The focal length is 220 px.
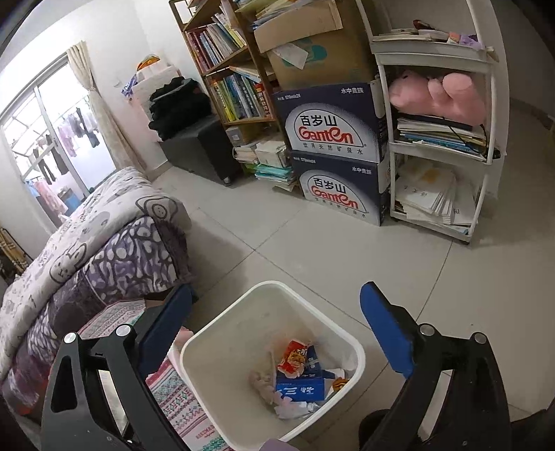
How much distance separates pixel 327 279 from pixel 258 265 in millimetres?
254

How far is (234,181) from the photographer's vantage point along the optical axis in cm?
133.2

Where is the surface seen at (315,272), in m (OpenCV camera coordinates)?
(0.119, 0.146, 0.665)

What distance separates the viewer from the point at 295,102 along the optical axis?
2.033ft

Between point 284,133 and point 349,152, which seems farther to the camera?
point 284,133

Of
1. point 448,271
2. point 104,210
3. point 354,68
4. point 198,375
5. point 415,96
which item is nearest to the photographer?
point 198,375

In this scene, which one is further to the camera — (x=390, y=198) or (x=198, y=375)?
(x=390, y=198)

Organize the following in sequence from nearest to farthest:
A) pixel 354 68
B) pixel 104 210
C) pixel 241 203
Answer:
pixel 354 68 < pixel 104 210 < pixel 241 203

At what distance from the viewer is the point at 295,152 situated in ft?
2.585

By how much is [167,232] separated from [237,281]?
0.293 m

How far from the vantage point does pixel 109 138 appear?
164.5cm

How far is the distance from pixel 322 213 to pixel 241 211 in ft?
1.334

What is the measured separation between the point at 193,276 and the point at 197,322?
7.27 inches

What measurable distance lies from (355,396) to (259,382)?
0.226 m

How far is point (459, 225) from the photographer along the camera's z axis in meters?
0.505

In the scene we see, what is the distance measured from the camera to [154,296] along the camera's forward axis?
1.778ft

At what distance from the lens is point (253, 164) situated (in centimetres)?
113.7

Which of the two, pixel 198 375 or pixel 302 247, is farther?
pixel 302 247

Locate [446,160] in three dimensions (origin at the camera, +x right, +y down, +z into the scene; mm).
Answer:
(420, -163, 403)

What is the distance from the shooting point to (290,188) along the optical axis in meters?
0.951

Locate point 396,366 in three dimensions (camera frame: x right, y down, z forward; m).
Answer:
(0.048, 0.057, 0.065)

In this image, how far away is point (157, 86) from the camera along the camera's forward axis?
1448 mm

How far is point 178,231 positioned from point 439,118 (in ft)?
2.671
